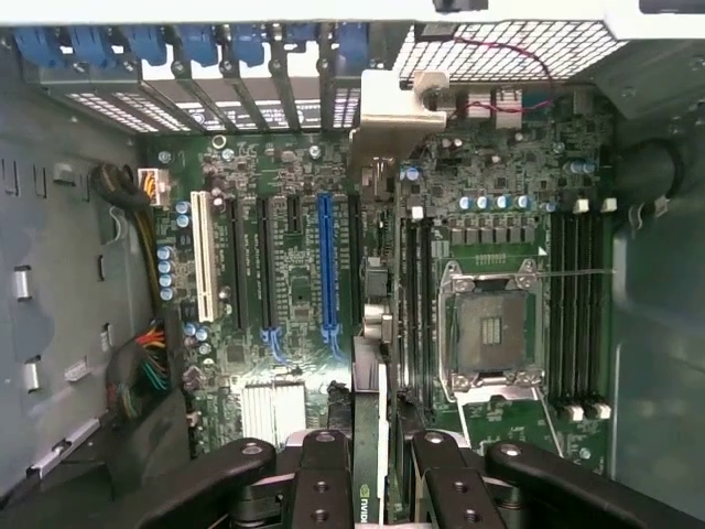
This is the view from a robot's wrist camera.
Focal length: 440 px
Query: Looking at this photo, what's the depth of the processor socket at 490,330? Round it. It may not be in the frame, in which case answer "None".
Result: Approximately 0.31m.
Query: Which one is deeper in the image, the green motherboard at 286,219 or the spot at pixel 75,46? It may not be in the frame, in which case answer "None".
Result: Looks like the green motherboard at 286,219.
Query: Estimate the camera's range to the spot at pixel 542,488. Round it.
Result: 0.09m, roughly.
